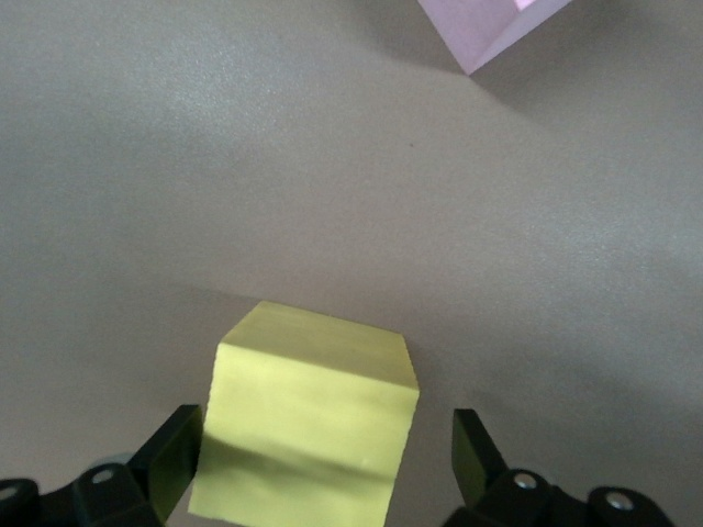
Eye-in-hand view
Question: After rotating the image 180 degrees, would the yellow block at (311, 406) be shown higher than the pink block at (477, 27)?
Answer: yes

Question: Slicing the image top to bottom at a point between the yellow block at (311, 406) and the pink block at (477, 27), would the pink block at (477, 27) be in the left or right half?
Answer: right

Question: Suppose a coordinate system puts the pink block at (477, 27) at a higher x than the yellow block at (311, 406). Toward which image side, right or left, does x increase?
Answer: right

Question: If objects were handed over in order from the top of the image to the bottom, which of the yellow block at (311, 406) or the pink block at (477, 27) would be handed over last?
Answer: the yellow block

